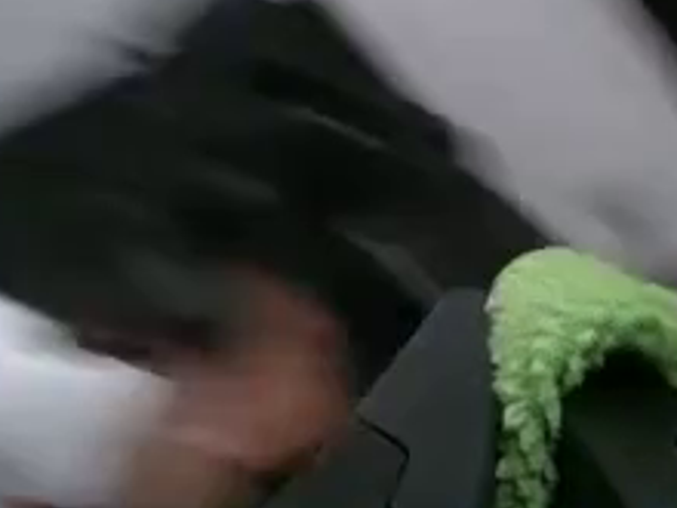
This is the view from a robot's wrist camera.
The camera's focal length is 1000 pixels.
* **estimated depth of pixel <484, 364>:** 0.085 meters
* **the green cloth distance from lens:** 0.082 meters
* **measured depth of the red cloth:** Red cloth not visible
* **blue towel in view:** False
